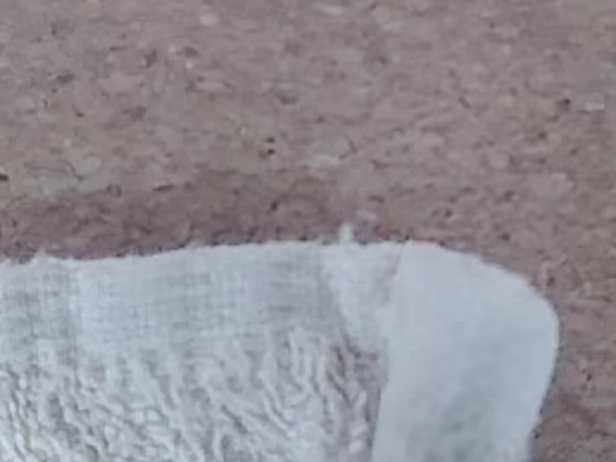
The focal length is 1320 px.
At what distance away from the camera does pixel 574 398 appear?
103 millimetres

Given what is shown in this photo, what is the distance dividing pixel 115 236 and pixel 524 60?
0.115 ft

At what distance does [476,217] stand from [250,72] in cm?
2.1

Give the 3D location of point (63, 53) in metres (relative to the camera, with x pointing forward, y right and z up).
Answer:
(0.103, -0.020, 0.014)

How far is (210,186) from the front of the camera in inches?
4.06

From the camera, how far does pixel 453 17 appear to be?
100 millimetres

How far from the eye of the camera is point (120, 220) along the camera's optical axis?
0.342ft

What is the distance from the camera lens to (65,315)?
0.101 m

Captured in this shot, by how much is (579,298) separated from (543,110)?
0.015 meters

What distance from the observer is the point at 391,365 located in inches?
3.90

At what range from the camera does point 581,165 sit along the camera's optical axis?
0.330 feet

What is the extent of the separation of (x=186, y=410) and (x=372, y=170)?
0.024m

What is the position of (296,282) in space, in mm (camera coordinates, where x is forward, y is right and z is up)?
(100, -1, -4)

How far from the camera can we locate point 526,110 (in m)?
0.101

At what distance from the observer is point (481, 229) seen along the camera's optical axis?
0.102 meters

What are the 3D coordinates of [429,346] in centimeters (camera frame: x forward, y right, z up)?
(9.8, 0.9, -0.9)
